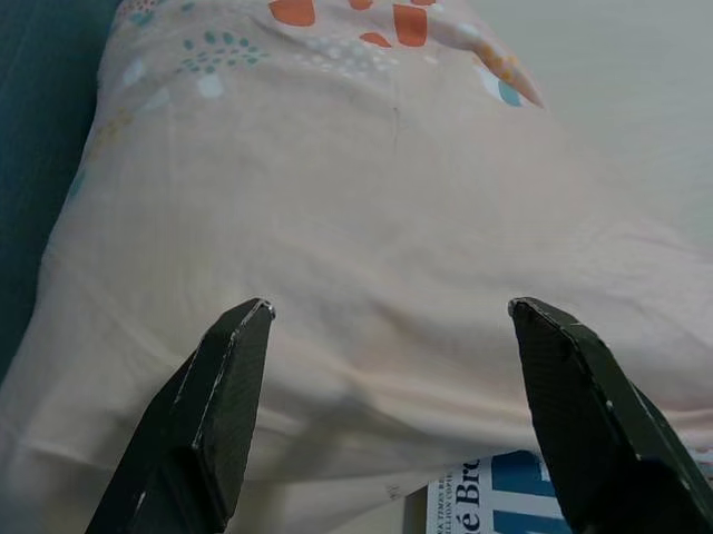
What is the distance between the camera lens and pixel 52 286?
19.9 centimetres

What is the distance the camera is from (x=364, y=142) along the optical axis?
234mm

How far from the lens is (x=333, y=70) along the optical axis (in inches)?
10.96

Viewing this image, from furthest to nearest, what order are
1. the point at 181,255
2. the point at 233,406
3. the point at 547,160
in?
1. the point at 547,160
2. the point at 181,255
3. the point at 233,406

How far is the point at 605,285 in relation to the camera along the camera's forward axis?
0.650ft

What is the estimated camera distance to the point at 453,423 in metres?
0.195

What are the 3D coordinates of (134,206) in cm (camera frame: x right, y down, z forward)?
(-10.7, -2.8, 21.4)

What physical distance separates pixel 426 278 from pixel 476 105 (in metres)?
0.143

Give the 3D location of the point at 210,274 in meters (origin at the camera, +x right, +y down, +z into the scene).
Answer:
(-0.060, 0.003, 0.181)

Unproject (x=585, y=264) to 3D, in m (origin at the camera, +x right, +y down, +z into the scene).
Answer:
(0.100, -0.001, 0.201)

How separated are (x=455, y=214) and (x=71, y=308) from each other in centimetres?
16.8

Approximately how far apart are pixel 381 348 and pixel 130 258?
0.112m

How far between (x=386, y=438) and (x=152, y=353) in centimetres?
10.0

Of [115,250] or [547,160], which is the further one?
[547,160]

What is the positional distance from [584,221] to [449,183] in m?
0.067

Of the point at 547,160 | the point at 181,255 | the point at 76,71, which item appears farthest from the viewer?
the point at 76,71

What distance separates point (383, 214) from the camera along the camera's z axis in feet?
0.664

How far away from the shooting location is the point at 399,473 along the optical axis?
0.732 feet

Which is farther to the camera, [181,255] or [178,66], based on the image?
[178,66]

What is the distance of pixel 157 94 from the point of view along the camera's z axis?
0.926ft

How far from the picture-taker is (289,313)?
176mm

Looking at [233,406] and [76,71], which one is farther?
[76,71]

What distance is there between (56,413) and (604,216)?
25.2cm
